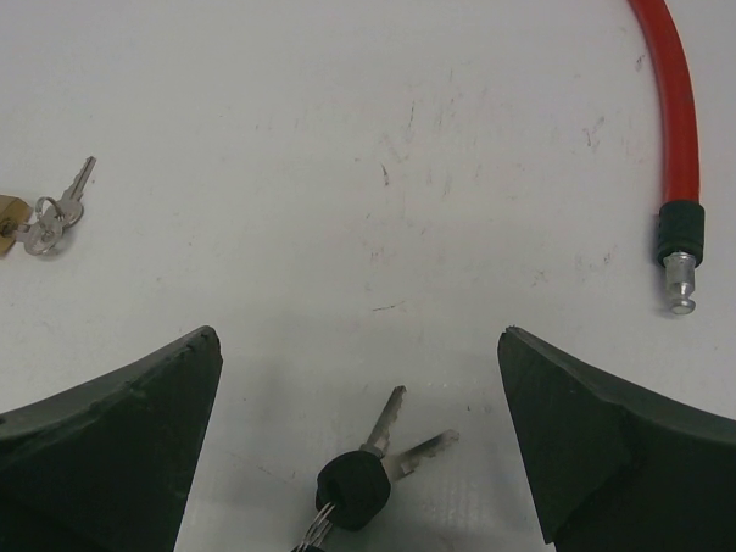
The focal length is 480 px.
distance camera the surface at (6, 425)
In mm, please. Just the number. 73
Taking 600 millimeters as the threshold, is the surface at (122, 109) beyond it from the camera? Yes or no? no
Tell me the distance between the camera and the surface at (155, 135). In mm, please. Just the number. 252
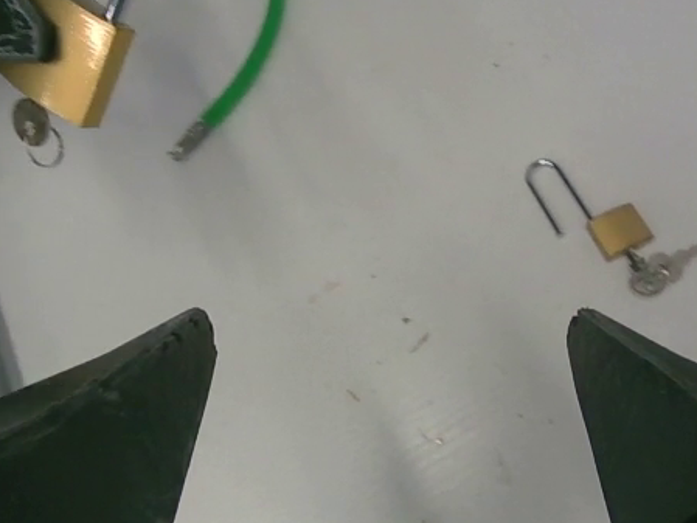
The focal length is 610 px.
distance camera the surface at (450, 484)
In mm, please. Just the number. 329
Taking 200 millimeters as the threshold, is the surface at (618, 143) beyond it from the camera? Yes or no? yes
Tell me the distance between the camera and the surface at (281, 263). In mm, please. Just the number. 396
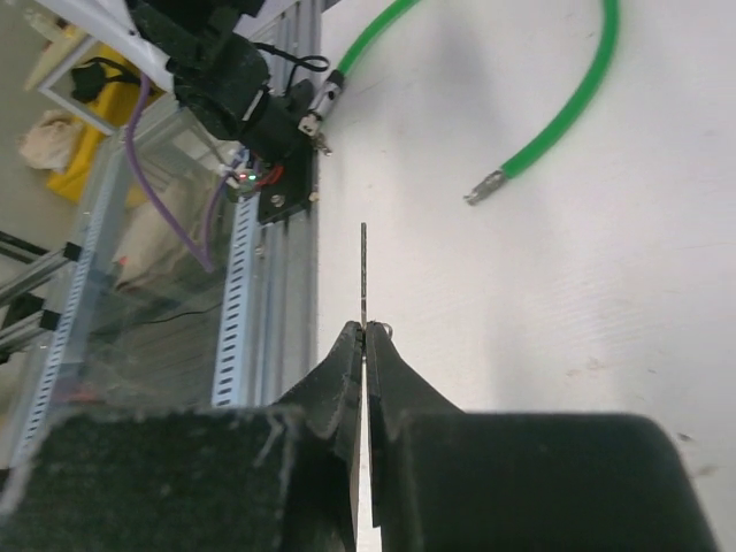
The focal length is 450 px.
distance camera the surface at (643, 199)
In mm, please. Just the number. 280
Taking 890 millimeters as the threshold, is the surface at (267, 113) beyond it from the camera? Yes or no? no
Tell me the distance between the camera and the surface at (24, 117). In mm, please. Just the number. 2393
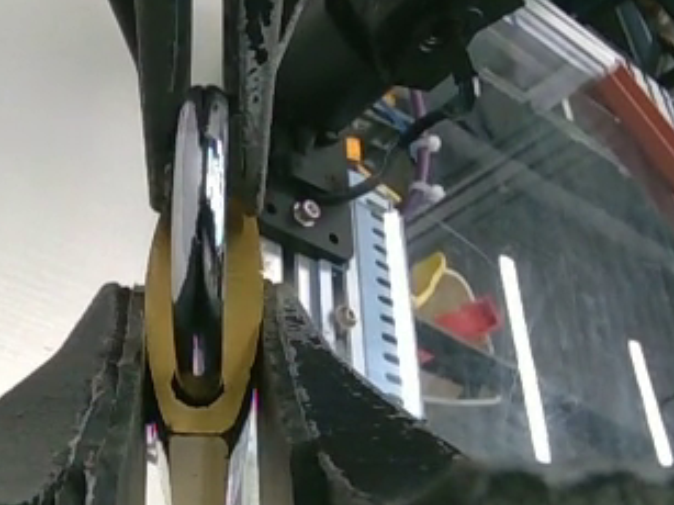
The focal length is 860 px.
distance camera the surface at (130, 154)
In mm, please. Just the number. 372
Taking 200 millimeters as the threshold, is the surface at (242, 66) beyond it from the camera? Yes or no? no
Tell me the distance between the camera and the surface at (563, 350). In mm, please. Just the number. 558
